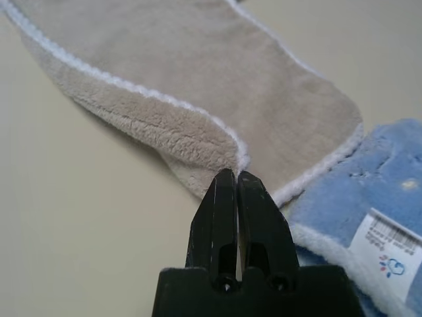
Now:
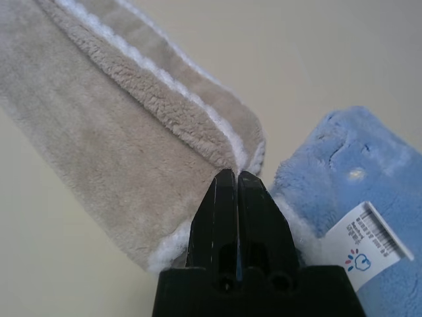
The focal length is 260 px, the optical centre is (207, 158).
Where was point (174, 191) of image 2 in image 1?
hidden
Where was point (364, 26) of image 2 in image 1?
[408, 50]
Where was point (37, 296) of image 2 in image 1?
[90, 283]
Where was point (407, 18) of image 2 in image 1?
out of view
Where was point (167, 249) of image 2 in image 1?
hidden
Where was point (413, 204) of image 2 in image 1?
out of view
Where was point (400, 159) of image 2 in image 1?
out of view
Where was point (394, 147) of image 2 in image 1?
out of view
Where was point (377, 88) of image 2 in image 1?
out of view
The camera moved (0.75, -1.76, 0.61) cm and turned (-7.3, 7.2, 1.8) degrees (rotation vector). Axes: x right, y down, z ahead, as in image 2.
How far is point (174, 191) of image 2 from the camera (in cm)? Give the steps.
Match in image 1: hidden, so can't triangulate
Estimated depth ~ 14.4 cm
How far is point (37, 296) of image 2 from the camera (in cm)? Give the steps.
Match in image 1: (90, 283)
Lens distortion: small
Without the rotation = (90, 283) rotated by (7.3, -7.2, -1.8) degrees = (59, 255)
Disparity in y = 255 - 296 = -41 px
Pixels from centre = 255 - 158 = 97 px
Depth = (focal length * move down - pixels from centre * move ahead) / disparity = (260 * (-1.76) - 97 * 0.61) / (-41) = (-457.6 - 59.17) / (-41) = -516.77 / (-41) = 12.6 cm
